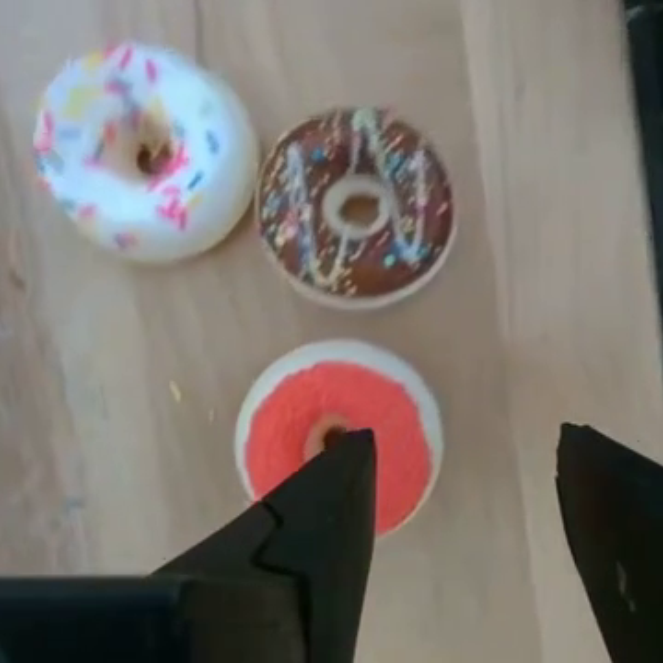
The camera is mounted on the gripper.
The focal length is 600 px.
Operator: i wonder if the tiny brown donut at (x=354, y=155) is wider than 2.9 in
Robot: nope
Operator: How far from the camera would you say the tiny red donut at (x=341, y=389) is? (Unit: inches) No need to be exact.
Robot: 5 in
